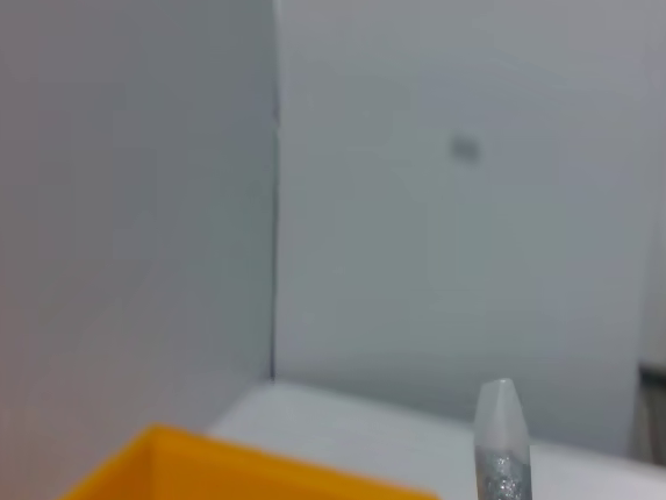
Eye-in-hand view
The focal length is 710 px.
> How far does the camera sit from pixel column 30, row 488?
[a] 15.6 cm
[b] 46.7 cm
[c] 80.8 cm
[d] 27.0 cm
b
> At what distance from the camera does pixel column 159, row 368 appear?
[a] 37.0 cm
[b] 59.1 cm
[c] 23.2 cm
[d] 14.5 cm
b
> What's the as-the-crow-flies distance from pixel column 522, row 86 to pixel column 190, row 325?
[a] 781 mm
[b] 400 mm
b
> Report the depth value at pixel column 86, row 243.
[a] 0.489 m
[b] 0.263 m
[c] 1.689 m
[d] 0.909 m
a
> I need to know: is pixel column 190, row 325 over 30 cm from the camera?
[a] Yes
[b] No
a
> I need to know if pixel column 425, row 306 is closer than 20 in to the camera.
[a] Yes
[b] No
b
